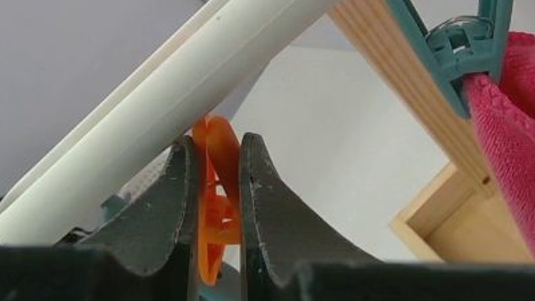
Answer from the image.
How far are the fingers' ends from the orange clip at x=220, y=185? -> approx 1.4 centimeters
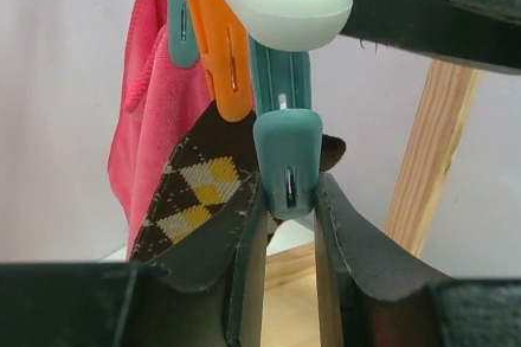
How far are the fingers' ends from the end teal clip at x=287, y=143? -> approx 3.2 centimeters
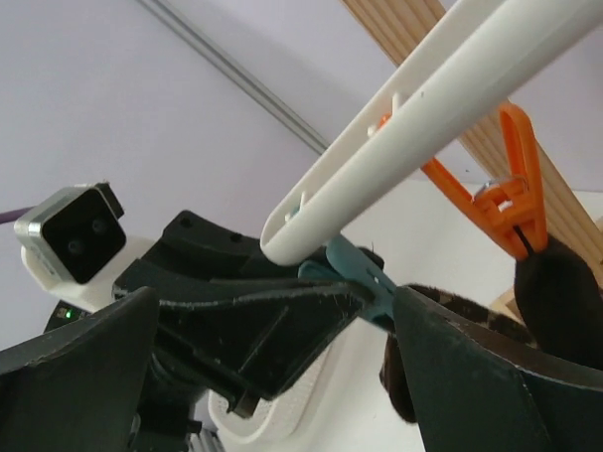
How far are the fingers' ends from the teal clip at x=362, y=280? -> approx 3.7 centimeters
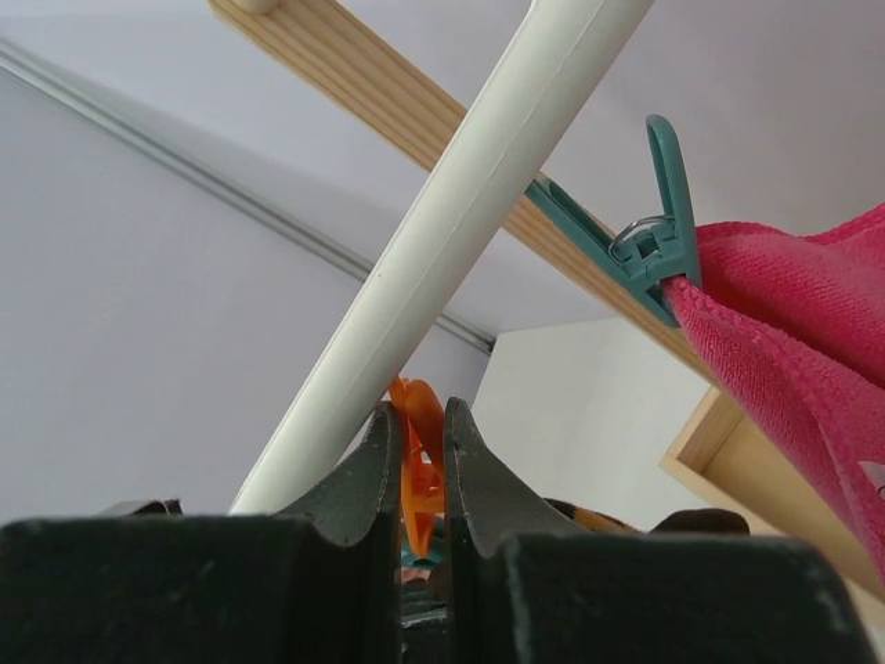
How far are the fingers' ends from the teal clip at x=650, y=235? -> approx 7.2 centimeters
